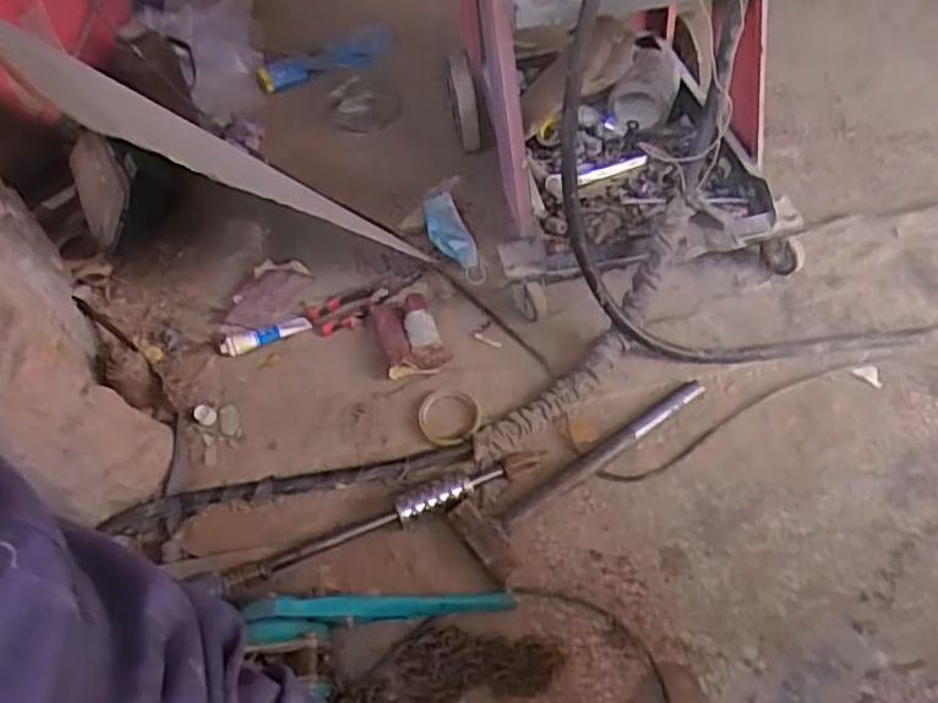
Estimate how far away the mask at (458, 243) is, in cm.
130.2
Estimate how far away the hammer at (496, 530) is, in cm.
99.4
